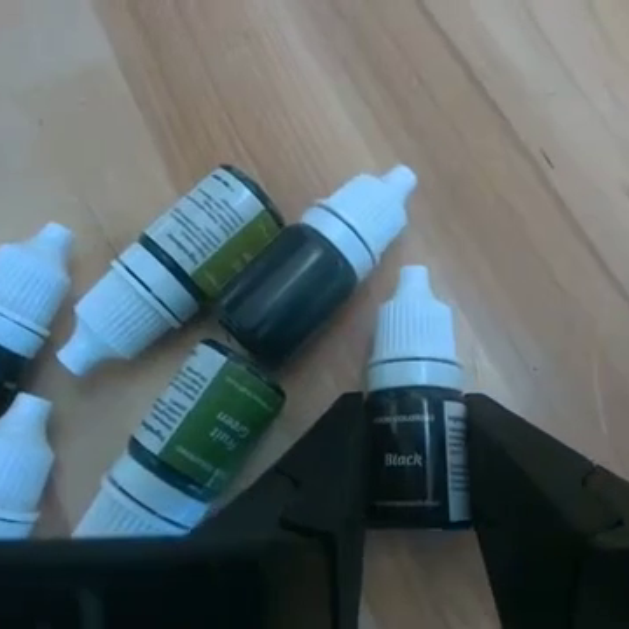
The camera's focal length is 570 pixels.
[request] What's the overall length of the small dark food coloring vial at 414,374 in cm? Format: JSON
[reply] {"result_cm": 5}
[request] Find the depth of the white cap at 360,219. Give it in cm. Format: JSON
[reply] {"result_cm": 11}
